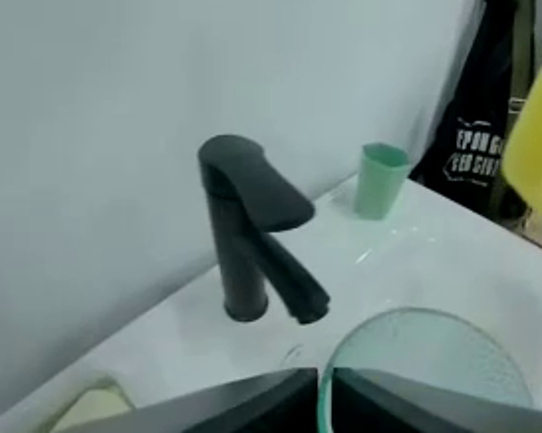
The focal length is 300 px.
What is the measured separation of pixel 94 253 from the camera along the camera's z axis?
0.26 meters

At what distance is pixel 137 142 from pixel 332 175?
292 mm

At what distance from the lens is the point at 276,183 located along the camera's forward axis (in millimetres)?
154

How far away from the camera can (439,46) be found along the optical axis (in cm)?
46.3

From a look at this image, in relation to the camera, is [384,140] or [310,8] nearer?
[310,8]

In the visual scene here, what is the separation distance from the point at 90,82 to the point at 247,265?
183 millimetres

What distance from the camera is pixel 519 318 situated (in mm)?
284

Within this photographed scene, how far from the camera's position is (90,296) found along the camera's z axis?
0.905ft

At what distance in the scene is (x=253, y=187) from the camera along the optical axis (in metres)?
0.15

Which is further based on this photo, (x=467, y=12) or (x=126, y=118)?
(x=467, y=12)

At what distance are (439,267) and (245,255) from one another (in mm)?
270

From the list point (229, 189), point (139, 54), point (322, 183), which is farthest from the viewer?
point (322, 183)

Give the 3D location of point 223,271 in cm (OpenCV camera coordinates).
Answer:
(-4.0, 4.6, 25.1)

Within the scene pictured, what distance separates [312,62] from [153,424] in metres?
0.36

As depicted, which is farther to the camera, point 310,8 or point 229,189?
point 310,8

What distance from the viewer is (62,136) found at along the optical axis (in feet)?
0.67

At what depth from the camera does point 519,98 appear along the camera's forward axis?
42.4cm

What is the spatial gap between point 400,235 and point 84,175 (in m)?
0.37

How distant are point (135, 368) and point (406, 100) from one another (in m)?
0.56

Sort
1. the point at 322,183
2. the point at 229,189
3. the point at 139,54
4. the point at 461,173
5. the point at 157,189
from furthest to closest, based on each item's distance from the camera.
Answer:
1. the point at 461,173
2. the point at 322,183
3. the point at 157,189
4. the point at 139,54
5. the point at 229,189

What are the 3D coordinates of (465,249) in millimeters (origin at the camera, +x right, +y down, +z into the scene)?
(272, 47, 365)

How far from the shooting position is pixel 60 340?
268 mm

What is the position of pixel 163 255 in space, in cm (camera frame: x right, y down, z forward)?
(-11.5, 4.1, 31.7)
